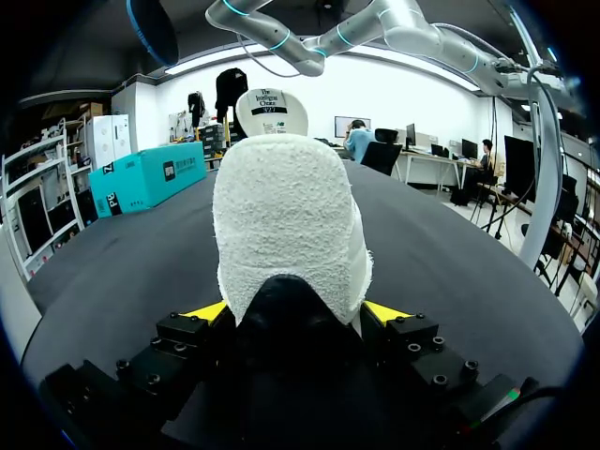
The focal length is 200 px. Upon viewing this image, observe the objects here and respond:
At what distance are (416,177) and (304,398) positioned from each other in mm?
4041

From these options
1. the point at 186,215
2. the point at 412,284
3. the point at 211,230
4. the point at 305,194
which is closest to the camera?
the point at 305,194

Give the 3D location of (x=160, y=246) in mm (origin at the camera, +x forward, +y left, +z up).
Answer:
(232, 195, -23)

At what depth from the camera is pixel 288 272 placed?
0.225 feet

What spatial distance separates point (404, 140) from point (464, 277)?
11.499 feet

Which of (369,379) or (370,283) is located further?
(370,283)

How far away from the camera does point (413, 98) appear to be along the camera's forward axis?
101.95 inches

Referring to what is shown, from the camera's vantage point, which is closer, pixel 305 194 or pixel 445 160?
pixel 305 194

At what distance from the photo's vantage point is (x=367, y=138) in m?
2.038

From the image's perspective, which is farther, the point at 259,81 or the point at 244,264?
the point at 259,81

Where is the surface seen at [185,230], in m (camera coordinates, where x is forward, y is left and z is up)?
(0.276, 0.178, 0.000)

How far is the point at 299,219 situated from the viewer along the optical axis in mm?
66

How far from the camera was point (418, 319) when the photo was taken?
2.62 inches

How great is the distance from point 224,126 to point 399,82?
309.3 centimetres

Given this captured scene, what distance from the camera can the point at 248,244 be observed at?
6.9 centimetres

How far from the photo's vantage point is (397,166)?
286.0 centimetres

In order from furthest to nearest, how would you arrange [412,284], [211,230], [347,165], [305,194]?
[347,165], [211,230], [412,284], [305,194]

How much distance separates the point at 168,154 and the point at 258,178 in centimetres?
59.1

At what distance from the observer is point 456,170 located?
2755mm

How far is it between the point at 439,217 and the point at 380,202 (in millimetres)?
119

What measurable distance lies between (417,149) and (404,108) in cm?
82.0

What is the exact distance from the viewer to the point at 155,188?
421 mm

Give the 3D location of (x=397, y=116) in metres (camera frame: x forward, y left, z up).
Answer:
(2.762, -1.759, 2.001)
